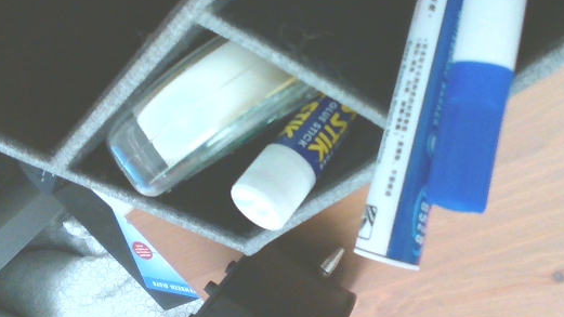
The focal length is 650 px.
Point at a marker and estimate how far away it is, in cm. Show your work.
Pixel: (490, 21)
Opposite edges: (460, 16), (521, 27)
Size in the image = sqrt((521 - 460)^2 + (27 - 16)^2) = 62 px
Real size: about 1.4 cm
Distance from the camera = focal length * real size / size in the image = 650 * 1.4 / 62 = 14.7 cm
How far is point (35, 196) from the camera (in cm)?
88.4
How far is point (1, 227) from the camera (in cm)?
84.9
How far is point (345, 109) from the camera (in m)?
0.224
